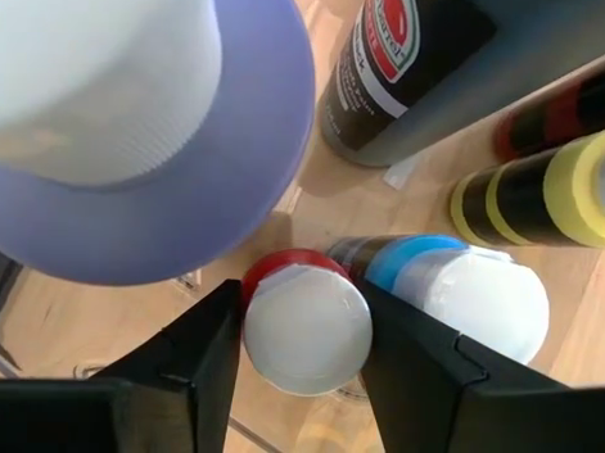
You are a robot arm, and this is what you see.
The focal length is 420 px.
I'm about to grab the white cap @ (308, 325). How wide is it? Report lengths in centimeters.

2.6 centimeters

